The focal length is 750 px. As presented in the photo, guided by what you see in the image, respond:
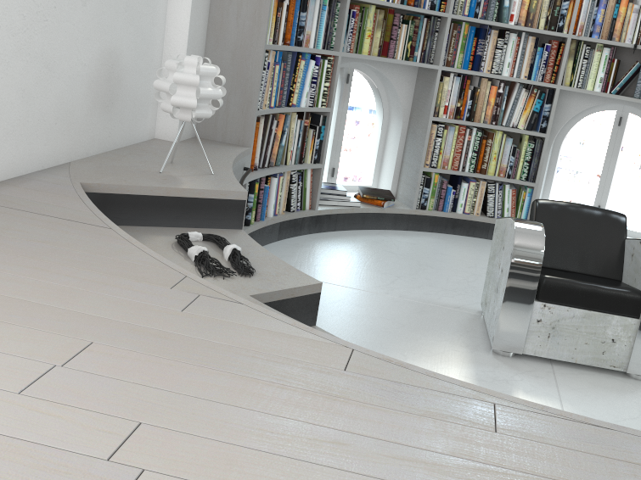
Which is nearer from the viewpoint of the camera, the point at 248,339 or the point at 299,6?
the point at 248,339

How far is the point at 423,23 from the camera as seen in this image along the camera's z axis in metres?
5.44

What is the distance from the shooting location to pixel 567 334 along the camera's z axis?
365cm

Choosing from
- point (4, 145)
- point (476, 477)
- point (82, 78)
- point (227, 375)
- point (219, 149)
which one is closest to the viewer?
point (476, 477)

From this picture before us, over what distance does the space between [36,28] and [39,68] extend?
0.16 m

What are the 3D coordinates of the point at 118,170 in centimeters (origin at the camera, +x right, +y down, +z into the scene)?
(-88, -31, 331)

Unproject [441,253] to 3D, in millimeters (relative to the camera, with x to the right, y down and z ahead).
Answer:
(865, 94, 5368)

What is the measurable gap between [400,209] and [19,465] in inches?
184

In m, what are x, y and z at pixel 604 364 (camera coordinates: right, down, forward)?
(1.40, 0.61, 3.67)

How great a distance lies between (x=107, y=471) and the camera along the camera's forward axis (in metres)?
1.25

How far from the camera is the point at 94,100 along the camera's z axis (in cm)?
342

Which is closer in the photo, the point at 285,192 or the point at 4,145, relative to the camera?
the point at 4,145

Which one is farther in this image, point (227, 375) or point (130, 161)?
point (130, 161)

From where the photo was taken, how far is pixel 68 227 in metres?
2.44

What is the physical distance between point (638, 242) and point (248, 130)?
2209 millimetres

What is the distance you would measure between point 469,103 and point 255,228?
6.71 feet

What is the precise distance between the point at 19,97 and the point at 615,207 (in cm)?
2952

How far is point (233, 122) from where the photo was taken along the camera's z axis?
14.2 ft

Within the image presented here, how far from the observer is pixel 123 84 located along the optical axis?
3659mm

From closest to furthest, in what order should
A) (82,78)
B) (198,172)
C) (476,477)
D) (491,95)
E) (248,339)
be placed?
(476,477) < (248,339) < (82,78) < (198,172) < (491,95)

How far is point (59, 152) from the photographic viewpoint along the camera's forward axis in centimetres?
322

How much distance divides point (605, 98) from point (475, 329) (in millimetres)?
2793

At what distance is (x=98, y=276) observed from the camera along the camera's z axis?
2.07 metres
